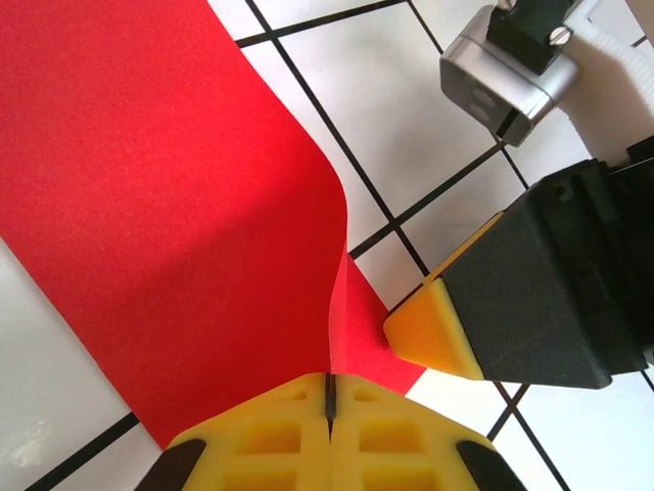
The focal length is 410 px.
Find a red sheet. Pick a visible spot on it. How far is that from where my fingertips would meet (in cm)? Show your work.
Where the fingertips would meet: pixel (331, 395), depth: about 9.4 cm
Red sheet: pixel (175, 205), depth: about 13.9 cm
Forward = object depth - fingertip depth = 13.9 - 9.4 = 4.5 cm
Right of the fingertips: about -5.3 cm
Down from the fingertips: about -4.9 cm
Total distance = sqrt(forward^2 + right^2 + down^2) = sqrt(4.5^2 + (-5.3)^2 + (-4.9)^2) = 8.5 cm
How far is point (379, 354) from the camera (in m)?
0.161
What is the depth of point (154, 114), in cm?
14.4
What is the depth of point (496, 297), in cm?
12.3
